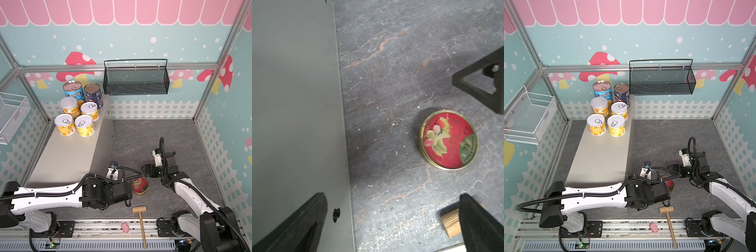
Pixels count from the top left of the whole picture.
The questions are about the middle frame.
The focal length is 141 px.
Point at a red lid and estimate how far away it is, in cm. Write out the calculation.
Position in the image: (448, 140)
Endpoints: (427, 160), (467, 121)
Size in the image = √((467 - 427)² + (160 - 121)²) = 56 px
Real size ≈ 9.7 cm
Depth = focal length × real size / size in the image = 141 × 9.7 / 56 = 24.4 cm
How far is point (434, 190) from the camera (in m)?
0.259
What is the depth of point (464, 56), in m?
0.335
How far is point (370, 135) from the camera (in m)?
0.287
